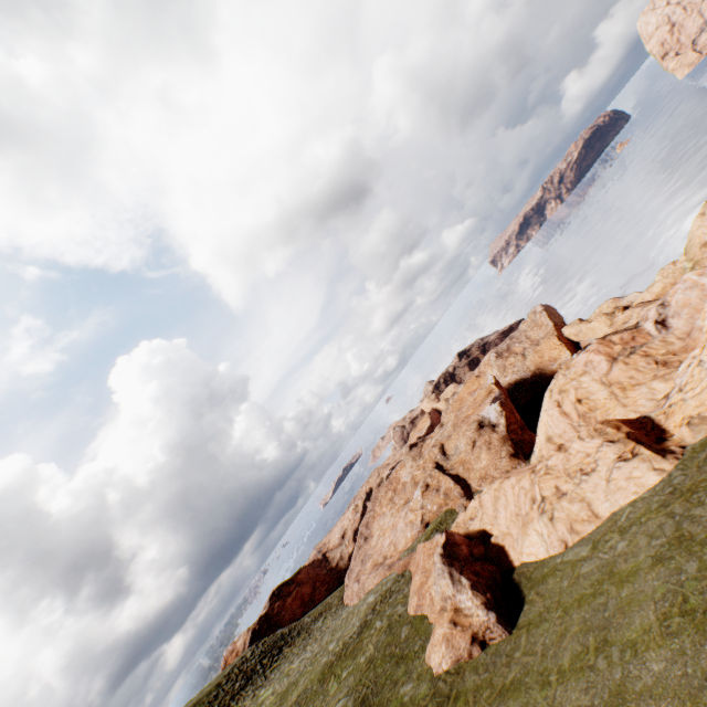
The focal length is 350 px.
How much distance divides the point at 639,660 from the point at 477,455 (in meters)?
33.4

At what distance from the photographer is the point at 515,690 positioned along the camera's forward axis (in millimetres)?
12875

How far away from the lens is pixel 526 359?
6650cm

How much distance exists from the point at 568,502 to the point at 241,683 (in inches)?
1732

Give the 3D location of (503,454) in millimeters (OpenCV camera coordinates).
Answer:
(16064, 10848, 37938)

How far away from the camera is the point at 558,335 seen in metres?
59.6

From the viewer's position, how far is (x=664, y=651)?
8.95 m

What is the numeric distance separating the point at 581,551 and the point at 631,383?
40.8 feet

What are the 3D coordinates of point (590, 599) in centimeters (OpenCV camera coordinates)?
(899, 933, 1341)

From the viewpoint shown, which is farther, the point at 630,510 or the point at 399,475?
the point at 399,475

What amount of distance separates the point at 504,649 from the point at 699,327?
22.1 metres

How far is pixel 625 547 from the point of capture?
14008mm

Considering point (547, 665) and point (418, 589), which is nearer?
point (547, 665)

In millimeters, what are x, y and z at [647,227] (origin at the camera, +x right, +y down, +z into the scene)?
(58817, -25271, 70625)

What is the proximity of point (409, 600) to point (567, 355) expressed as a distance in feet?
150

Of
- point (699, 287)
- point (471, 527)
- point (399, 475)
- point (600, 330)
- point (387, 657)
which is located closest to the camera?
point (387, 657)

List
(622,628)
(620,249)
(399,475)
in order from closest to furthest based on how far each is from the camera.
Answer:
(622,628), (399,475), (620,249)

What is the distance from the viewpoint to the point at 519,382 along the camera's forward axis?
212 feet

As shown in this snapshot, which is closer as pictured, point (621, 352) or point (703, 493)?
point (703, 493)

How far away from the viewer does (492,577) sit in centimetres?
2134

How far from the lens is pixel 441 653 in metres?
17.9

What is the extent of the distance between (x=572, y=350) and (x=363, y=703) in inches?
2159

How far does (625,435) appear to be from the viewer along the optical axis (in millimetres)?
18469
